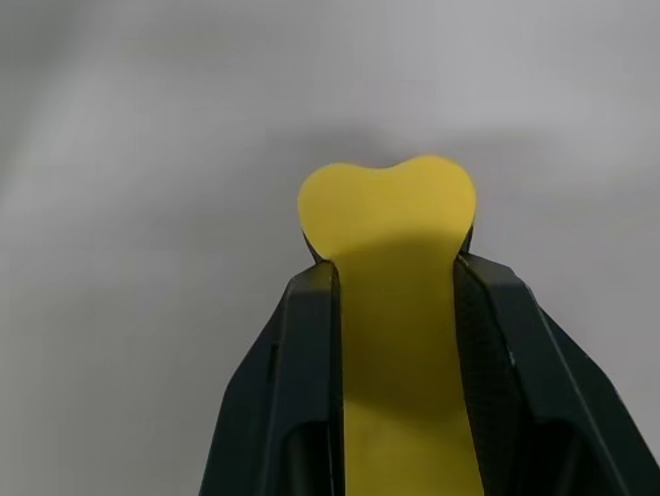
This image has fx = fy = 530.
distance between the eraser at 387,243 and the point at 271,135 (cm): 4.6
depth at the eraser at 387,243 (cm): 9.4
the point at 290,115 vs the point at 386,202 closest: point at 386,202
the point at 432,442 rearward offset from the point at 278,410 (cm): 2.7
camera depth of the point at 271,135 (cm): 12.4
